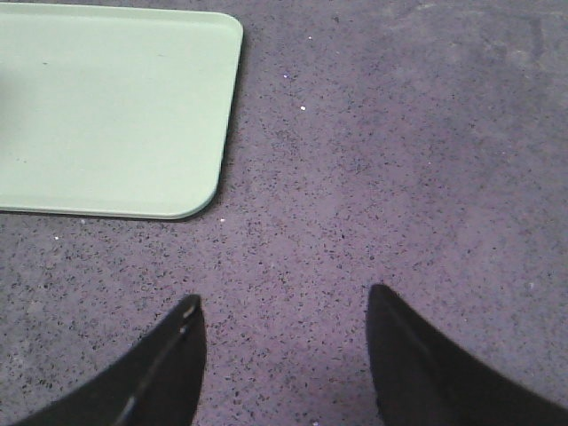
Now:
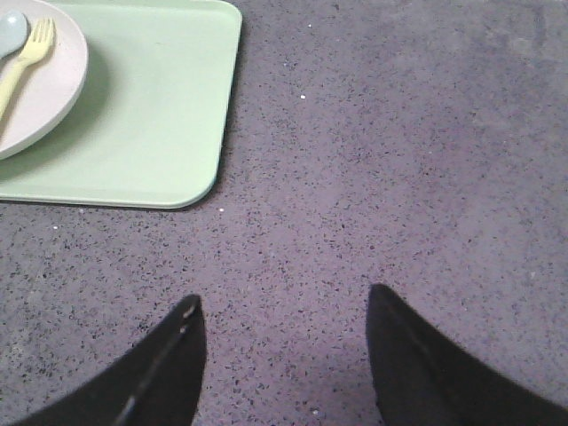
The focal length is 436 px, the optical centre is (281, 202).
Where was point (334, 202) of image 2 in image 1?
[334, 213]
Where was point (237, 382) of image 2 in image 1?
[237, 393]
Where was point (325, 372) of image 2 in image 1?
[325, 383]
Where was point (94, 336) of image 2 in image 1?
[94, 347]
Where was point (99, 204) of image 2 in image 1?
[101, 215]
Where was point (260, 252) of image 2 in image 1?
[260, 262]
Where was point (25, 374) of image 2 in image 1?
[25, 385]
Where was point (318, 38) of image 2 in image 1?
[318, 50]
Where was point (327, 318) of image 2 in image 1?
[327, 329]
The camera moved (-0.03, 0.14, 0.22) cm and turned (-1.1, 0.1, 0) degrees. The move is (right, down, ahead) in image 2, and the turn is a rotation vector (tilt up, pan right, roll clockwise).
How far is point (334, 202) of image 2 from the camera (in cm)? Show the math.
Match in image 1: (334, 213)
Lens distortion: small
Without the rotation = (334, 213) rotated by (1.1, -0.1, 0) degrees = (333, 205)
Parallax in y = 205 - 202 = 3 px, too small to triangulate
Estimated depth: about 34.5 cm
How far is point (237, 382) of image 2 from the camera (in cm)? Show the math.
Match in image 1: (237, 393)
Lens distortion: small
Without the rotation = (237, 393) rotated by (1.1, -0.1, 0) degrees = (237, 383)
Parallax in y = 383 - 382 = 1 px, too small to triangulate
Estimated depth: about 27.0 cm
